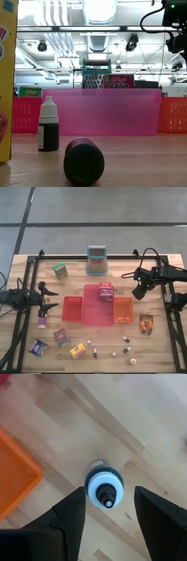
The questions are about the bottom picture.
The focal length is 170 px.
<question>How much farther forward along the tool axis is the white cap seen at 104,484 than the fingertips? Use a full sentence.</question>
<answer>The forward distance from the fingertips along the gripper's axis to the white cap seen at 104,484 is 1.5 cm.</answer>
